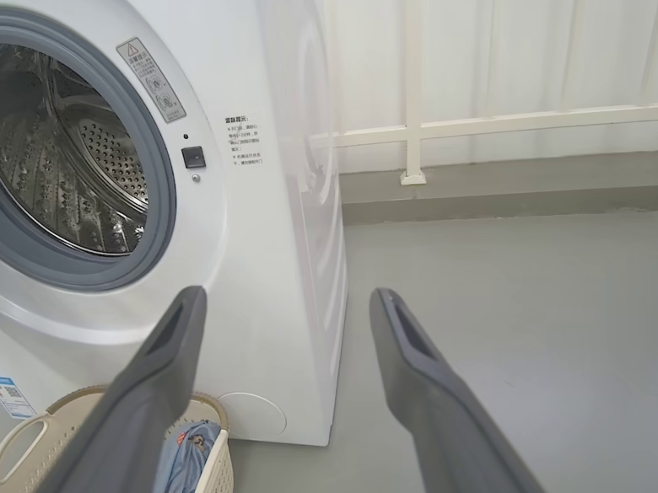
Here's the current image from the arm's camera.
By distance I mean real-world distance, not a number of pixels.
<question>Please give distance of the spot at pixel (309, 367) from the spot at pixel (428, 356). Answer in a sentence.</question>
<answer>That's roughly 476 mm.</answer>
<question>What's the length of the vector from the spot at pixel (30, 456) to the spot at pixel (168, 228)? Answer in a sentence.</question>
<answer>They're about 397 mm apart.</answer>
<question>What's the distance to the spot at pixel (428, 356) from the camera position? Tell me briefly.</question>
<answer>Estimated at 86 mm.</answer>
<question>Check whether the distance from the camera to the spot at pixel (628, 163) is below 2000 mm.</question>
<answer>yes</answer>
